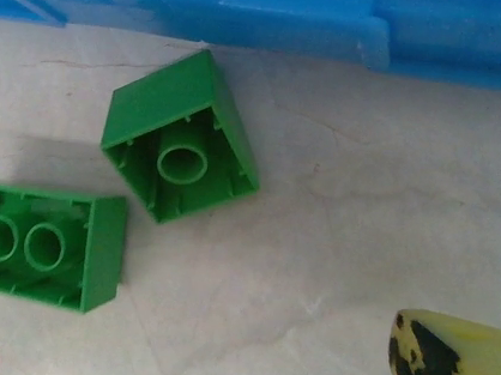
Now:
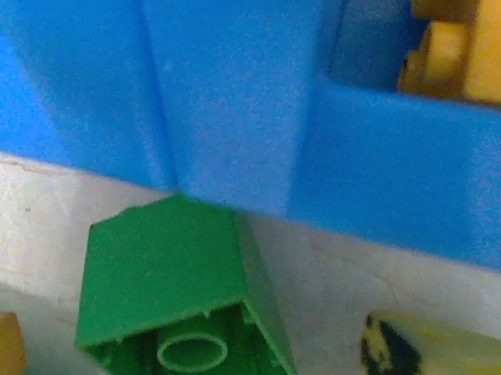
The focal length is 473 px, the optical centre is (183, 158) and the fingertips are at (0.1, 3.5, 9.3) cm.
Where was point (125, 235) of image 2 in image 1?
[136, 89]
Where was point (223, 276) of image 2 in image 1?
[199, 92]
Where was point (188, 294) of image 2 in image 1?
[175, 106]
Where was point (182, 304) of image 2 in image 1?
[171, 112]
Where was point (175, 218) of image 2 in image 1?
[170, 73]
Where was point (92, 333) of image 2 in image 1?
[112, 138]
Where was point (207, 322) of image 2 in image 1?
[190, 132]
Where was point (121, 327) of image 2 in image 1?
[131, 132]
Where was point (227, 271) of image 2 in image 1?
[202, 89]
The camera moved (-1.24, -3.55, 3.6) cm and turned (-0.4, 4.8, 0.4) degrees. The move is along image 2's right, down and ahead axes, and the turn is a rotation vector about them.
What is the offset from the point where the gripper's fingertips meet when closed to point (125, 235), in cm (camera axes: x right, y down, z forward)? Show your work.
Same point in image 1: (136, 89)
Lens distortion: small
Without the rotation = (136, 89) rotated by (0.4, -4.8, -0.4) degrees = (95, 85)
Parallax in y = 85 − 235 = -150 px
Pixels from centre = 85 − 158 = -73 px
Depth = (focal length × move down − pixels from centre × move ahead) / parallax = (473 × (-3.55) − (-73) × 3.6) / (-150) = (-1679.15 − (-262.8)) / (-150) = -1416.35 / (-150) = 9.4 cm
Right of the camera = (x − centre x) × depth / focal length = (125 − 183) × 9.4 / 473 = -1.2 cm
Down from the camera = (y − centre y) × depth / focal length = (235 − 158) × 9.4 / 473 = 1.5 cm
Offset = (right, down, depth) − fingertips = (-1.2, 1.5, 9.4) − (0.1, 3.5, 9.3) = (-1.3, -2.0, 0.1) cm
Would closing now pinch that exact spot? maybe
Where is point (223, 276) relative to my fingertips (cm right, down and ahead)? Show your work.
Same point in image 1: (199, 92)
Lens distortion: small
Without the rotation = (199, 92) rotated by (0.4, -4.8, -0.4) degrees = (159, 89)
Parallax in y = 89 − 276 = -187 px
Pixels from centre = 89 − 158 = -69 px
Depth = (focal length × move down − pixels from centre × move ahead) / parallax = (473 × (-3.55) − (-69) × 3.6) / (-187) = (-1679.15 − (-248.4)) / (-187) = -1430.75 / (-187) = 7.7 cm
Right of the camera = (x − centre x) × depth / focal length = (223 − 183) × 7.7 / 473 = 0.7 cm
Down from the camera = (y − centre y) × depth / focal length = (276 − 158) × 7.7 / 473 = 1.9 cm
Offset = (right, down, depth) − fingertips = (0.7, 1.9, 7.7) − (0.1, 3.5, 9.3) = (0.6, -1.6, -1.6) cm
Would closing now pinch that exact spot? no
